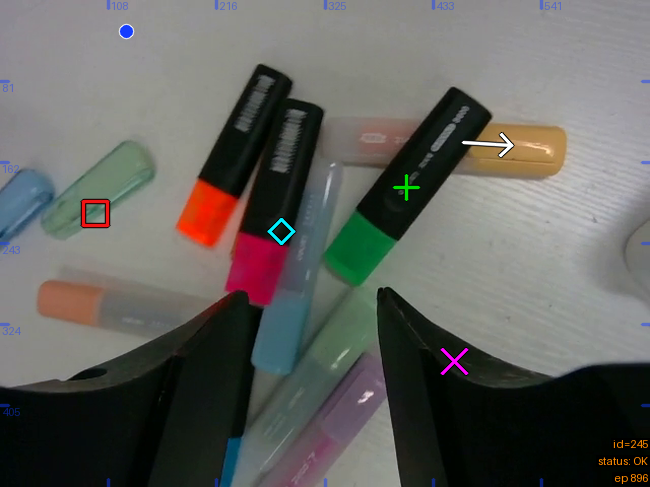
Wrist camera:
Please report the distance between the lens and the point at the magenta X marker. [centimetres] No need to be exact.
8 centimetres, roughly.

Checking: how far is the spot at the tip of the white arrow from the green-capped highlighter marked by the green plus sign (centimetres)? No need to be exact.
Somewhere around 5 centimetres.

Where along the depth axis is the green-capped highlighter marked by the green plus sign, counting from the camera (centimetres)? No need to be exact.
It's roughly 19 centimetres from the lens.

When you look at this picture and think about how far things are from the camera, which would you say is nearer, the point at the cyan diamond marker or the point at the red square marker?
the point at the cyan diamond marker

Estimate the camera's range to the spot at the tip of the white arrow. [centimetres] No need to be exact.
19 centimetres or so.

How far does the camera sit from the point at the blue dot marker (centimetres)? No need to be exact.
Its depth is about 25 centimetres.

